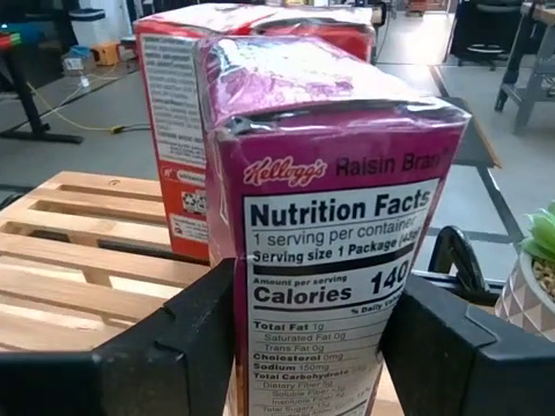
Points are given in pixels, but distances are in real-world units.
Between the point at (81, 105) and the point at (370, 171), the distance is 4.29 meters.
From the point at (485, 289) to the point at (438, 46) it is 5.05 meters.
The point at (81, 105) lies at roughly 3.72 meters from the camera.
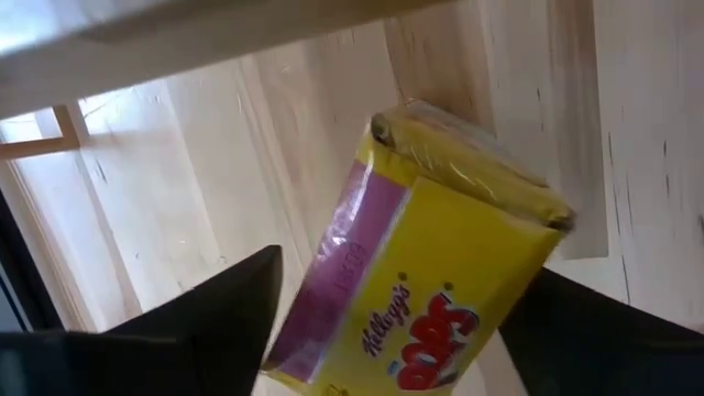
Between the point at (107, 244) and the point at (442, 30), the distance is 0.28 meters.
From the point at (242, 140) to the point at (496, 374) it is 0.21 meters.
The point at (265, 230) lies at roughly 0.23 meters from the camera.
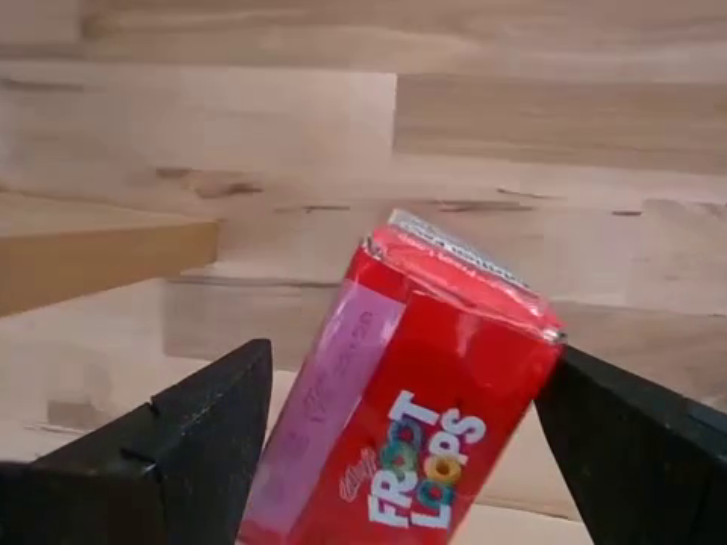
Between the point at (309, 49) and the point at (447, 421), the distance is 0.18 meters.
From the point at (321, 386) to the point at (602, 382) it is 0.05 meters.
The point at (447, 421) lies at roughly 0.08 meters from the camera.
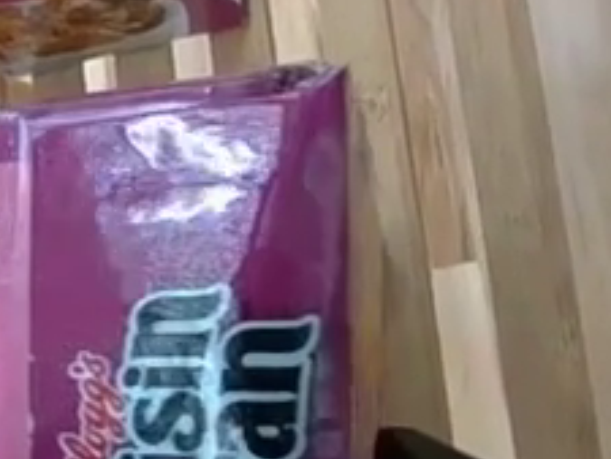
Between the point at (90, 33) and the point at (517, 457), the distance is 0.13 meters.
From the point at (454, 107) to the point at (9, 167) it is 0.13 meters.
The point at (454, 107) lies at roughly 0.20 meters from the camera.
